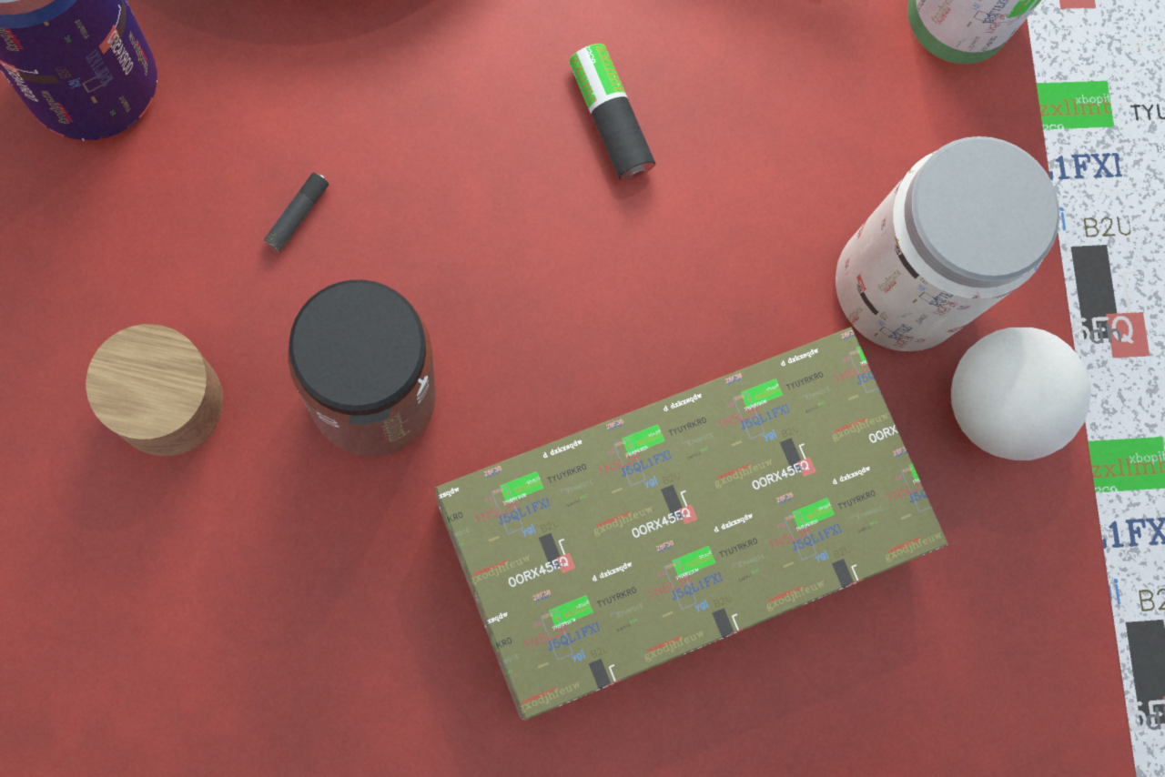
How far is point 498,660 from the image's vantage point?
69.4cm

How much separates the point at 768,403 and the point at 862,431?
0.046 metres

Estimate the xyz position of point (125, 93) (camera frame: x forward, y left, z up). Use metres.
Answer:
(0.708, 0.225, 0.145)

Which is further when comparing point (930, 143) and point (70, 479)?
point (930, 143)

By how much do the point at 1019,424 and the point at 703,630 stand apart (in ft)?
0.604

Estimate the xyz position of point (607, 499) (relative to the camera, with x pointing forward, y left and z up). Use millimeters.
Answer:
(663, -12, -51)

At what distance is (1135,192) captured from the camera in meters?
1.472

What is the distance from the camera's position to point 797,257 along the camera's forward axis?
0.760 meters

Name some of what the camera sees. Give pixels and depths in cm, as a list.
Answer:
- battery (612, 112): 74.6 cm
- cylinder (155, 389): 66.9 cm

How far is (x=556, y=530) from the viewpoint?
65.9 centimetres

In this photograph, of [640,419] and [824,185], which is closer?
[640,419]

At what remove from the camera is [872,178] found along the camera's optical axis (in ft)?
2.534

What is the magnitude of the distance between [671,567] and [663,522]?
2.1 centimetres

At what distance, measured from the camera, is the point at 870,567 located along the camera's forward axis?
66.7cm

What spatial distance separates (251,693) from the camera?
2.269 feet

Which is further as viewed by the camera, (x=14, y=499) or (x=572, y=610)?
(x=14, y=499)

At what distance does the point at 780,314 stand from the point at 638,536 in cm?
16.0

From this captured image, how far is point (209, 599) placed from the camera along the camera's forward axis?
699 mm
